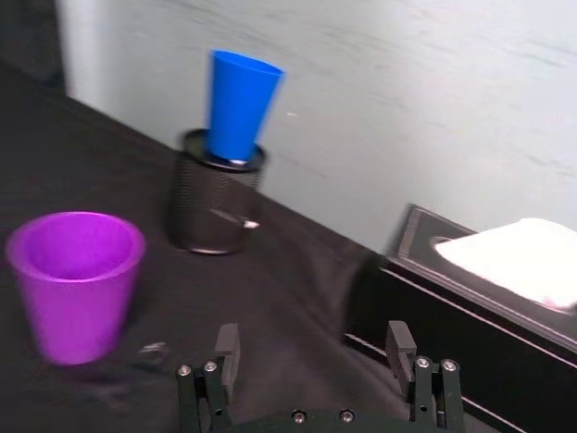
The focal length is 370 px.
- Estimate the true distance between pixel [85, 60] and pixel [330, 65]. Roughly is fine.
- 67 cm
- What distance separates pixel [330, 65] from the camera? Roughly is fine.
- 66 cm
- Is pixel [305, 272] nearer to the camera than pixel [213, 138], or the other way round?
- pixel [213, 138]
- what depth is pixel [24, 178] at
Roughly is fine.
- 37 cm
- Of pixel [475, 345] and pixel [556, 118], which sits deeper in the scene?
- pixel [556, 118]
